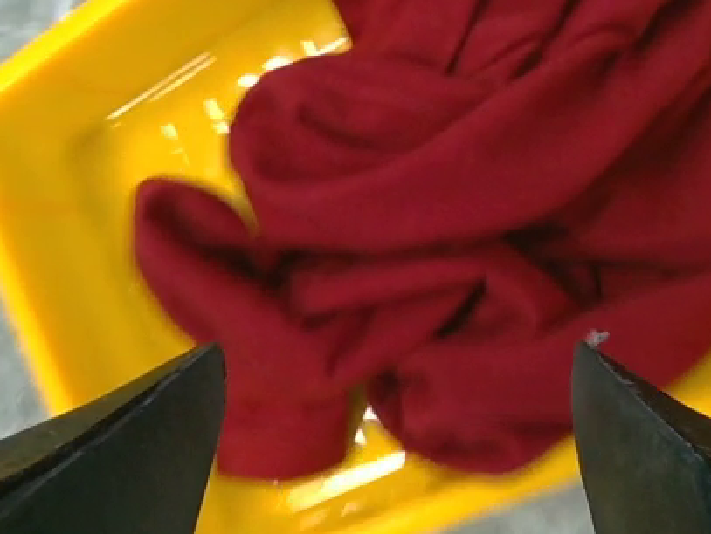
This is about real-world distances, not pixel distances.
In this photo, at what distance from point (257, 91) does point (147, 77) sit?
110mm

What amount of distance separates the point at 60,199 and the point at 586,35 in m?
0.26

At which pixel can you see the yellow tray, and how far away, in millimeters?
[23, 210], 331 millimeters

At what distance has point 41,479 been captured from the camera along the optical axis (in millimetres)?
83

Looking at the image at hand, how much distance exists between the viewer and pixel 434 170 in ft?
0.69

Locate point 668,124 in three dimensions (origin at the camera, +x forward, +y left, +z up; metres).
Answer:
(0.225, -0.107, 0.049)

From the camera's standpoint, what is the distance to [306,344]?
24.1cm

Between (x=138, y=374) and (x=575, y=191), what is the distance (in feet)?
0.77

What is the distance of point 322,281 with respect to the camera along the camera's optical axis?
0.25m

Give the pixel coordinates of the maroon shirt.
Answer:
(510, 157)

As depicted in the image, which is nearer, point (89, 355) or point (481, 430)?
point (481, 430)

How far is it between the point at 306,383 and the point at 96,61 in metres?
0.17

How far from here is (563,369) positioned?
21.3cm

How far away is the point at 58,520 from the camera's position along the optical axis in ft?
0.28

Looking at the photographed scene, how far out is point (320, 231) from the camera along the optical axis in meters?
0.23

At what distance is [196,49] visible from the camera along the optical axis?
32.6cm

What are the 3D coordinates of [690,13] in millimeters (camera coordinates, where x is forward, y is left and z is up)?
(219, -112, 85)

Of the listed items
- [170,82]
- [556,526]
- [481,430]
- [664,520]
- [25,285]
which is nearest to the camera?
[664,520]

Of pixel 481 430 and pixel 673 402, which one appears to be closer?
pixel 673 402
